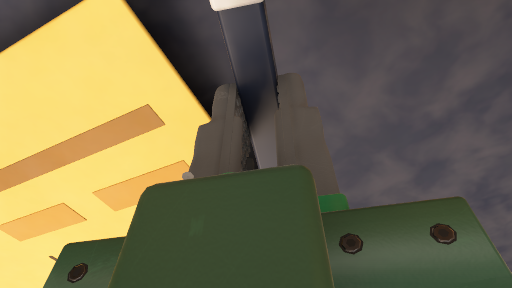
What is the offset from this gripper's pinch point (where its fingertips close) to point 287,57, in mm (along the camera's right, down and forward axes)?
(22, -49, 101)

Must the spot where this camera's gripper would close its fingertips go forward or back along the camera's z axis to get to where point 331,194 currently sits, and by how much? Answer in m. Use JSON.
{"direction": "back", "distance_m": 0.069}

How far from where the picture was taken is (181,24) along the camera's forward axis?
24.2cm

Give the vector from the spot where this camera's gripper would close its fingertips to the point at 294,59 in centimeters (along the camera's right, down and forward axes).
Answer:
(2.7, -4.8, 10.3)

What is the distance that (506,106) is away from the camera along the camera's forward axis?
288 mm

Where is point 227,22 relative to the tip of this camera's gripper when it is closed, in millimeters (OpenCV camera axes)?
(-14, -27, -33)

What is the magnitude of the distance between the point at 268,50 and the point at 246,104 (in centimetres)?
2.7

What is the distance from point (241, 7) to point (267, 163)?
0.080 metres

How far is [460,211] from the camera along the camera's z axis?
6.7 cm

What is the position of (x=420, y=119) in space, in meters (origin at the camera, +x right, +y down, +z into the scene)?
(0.149, -0.022, 0.297)

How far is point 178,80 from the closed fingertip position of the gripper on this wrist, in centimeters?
9.8

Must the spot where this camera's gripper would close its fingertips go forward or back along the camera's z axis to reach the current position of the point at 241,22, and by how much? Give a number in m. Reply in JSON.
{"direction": "back", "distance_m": 0.033}

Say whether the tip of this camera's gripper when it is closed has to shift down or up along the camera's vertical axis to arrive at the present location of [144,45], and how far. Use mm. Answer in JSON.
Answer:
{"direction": "up", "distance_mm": 45}

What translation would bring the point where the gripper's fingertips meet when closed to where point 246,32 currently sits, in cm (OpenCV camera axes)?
(-0.7, -2.4, -3.0)

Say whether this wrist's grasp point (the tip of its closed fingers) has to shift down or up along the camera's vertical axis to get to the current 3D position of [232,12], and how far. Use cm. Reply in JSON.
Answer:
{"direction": "up", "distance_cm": 3.0}

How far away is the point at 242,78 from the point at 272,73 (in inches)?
0.51

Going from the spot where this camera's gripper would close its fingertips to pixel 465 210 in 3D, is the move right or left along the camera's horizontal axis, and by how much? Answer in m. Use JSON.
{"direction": "right", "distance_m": 0.040}

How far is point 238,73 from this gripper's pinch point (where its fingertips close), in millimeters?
24

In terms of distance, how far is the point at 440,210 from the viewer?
0.068 m

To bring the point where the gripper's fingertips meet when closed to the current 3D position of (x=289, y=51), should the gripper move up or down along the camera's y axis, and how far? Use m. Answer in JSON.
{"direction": "up", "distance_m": 0.053}
